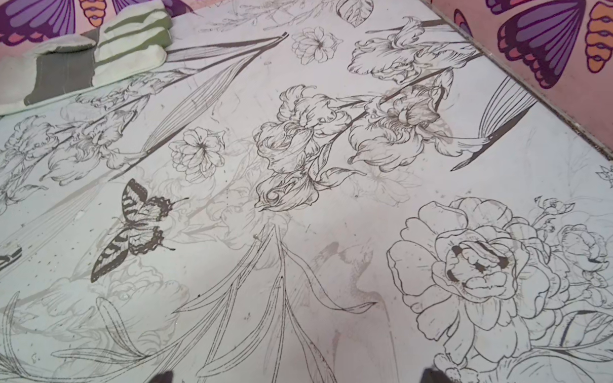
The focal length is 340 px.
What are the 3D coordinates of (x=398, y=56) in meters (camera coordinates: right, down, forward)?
(0.095, -0.130, 0.361)

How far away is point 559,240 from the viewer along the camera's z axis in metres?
0.237

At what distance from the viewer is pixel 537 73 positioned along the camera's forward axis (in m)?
0.365

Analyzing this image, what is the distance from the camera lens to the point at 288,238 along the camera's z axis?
0.854 ft

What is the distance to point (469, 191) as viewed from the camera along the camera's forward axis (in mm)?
266

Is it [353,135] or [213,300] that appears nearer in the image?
[213,300]

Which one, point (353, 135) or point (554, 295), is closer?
point (554, 295)

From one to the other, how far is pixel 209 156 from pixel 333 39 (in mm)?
193

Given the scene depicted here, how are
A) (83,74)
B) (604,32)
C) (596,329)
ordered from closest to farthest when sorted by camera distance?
(596,329) → (604,32) → (83,74)

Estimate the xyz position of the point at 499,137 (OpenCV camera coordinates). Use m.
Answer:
(0.161, -0.042, 0.291)

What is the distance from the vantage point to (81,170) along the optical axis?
1.062ft

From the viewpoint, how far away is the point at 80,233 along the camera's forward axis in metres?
0.284

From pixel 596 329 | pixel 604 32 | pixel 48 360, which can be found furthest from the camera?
pixel 604 32

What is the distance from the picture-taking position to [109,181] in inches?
12.28

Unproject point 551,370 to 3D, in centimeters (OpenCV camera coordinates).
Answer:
(13.9, 9.5, 19.7)

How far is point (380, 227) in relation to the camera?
0.257 m

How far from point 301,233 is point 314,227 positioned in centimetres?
1.1

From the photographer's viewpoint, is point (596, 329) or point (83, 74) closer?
point (596, 329)

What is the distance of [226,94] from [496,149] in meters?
0.259

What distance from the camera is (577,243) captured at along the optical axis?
0.235 m

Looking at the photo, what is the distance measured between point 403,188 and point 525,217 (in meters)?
0.086

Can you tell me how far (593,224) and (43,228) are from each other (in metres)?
0.431

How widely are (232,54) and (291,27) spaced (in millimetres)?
78
